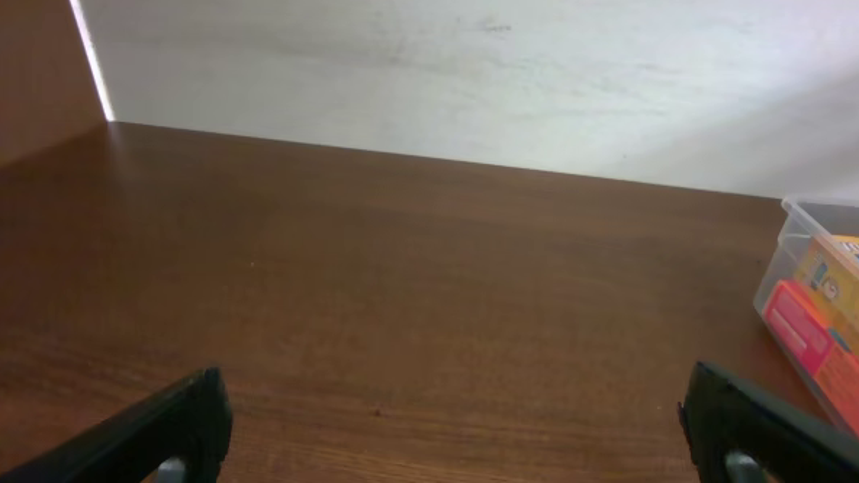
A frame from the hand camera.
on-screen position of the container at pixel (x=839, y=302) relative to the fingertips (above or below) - Above.
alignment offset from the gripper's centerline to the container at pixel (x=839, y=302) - Right: 26.0 cm, then down: 11.9 cm.
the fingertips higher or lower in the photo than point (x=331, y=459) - Higher.
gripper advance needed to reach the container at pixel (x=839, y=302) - 19.5 cm.
